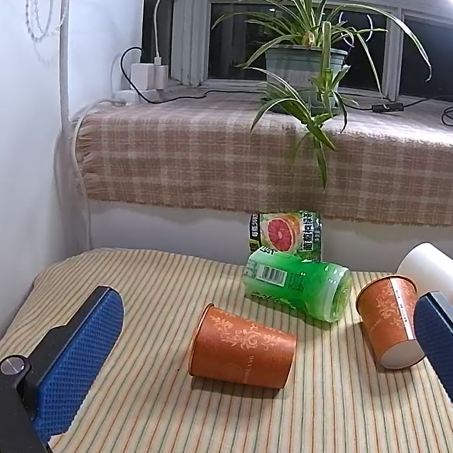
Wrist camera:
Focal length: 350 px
From the camera's view, to catch the green bottle at pixel [316, 289] before it topples sideways into the orange paper cup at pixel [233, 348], put the support on its right or left side?
left
Suppose the orange paper cup leans over sideways onto the green bottle at pixel [316, 289]. Which side of the orange paper cup should be propped, left or right, camera's view?
right
